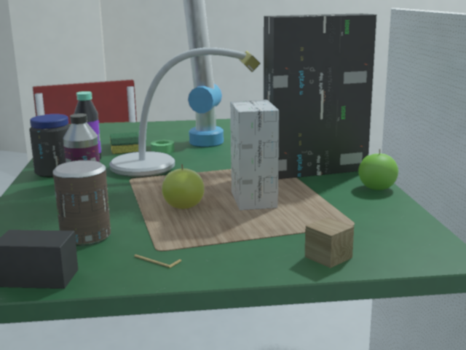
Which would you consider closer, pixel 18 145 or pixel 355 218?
pixel 355 218

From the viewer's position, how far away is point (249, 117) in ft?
3.04

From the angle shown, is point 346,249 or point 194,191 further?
point 194,191

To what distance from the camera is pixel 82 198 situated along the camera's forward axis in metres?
0.82

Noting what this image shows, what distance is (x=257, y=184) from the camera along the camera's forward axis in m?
0.96

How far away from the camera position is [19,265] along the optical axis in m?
0.72

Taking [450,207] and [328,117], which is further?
[450,207]

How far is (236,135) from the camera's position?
3.153 feet

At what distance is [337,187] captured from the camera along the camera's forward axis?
3.552 feet

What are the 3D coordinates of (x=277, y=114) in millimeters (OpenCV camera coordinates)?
(71, -97, 933)

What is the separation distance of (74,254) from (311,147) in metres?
0.54

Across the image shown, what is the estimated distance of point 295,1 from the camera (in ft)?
11.45

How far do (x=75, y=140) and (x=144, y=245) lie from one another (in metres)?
0.32

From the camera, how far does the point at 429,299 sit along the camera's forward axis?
147.9 cm

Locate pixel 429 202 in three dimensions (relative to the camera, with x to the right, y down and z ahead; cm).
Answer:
(48.8, 6.8, 145.3)

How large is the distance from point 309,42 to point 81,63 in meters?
2.90

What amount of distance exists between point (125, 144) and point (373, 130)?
246.6 centimetres

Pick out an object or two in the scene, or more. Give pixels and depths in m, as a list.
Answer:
- jar (48, 143): 1.139 m
- sponge (124, 142): 1.330 m
